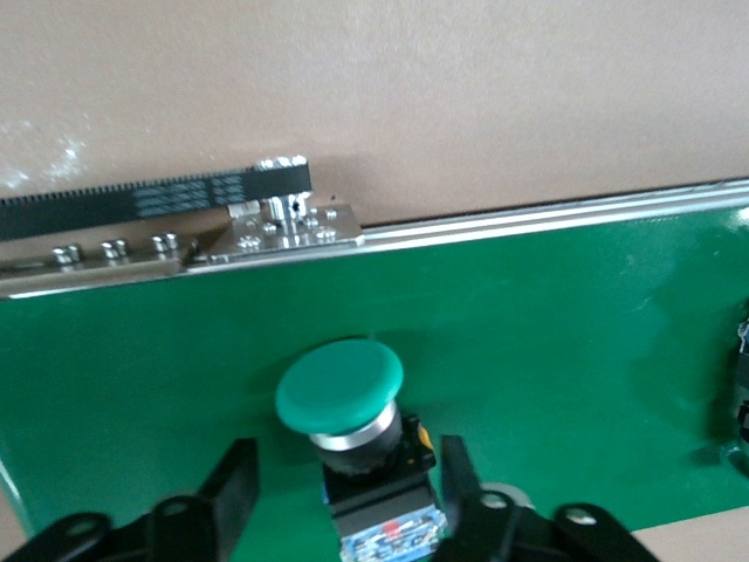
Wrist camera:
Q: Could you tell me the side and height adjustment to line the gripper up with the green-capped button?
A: Left: 0.002 meters, up: 0.033 meters
